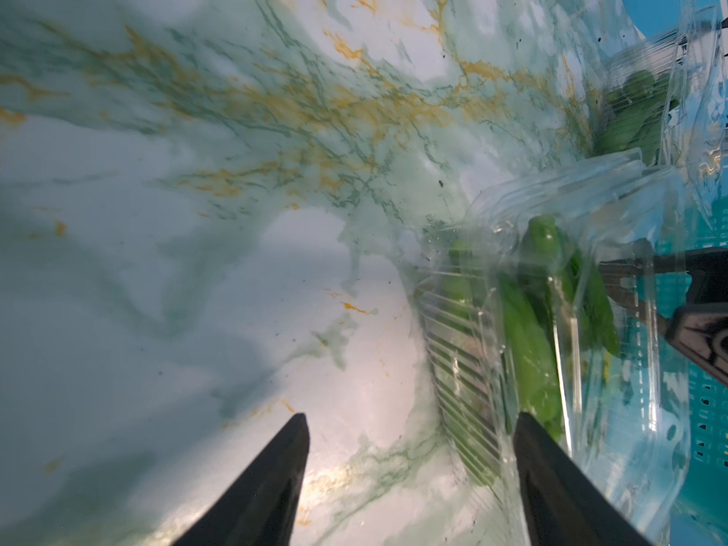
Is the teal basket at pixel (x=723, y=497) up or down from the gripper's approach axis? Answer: down
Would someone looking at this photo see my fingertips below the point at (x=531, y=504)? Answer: no
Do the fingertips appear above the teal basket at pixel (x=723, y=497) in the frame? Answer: yes
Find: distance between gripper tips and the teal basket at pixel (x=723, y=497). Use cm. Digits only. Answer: 28.3
